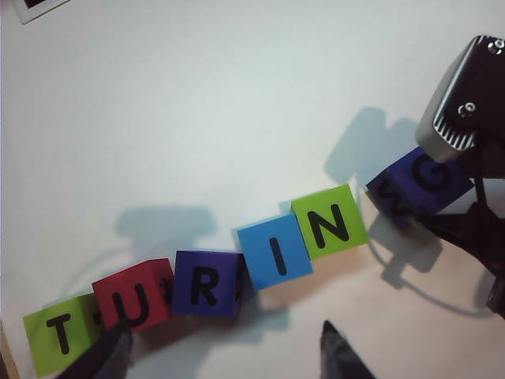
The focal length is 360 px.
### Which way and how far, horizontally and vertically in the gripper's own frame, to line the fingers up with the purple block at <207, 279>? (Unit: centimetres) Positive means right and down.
[-3.4, 12.4]

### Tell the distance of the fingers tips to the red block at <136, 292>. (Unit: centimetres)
19.5

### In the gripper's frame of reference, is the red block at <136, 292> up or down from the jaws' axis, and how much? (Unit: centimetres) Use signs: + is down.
11.7

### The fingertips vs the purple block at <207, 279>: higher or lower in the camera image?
lower

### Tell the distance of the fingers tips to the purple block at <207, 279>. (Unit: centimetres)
19.9

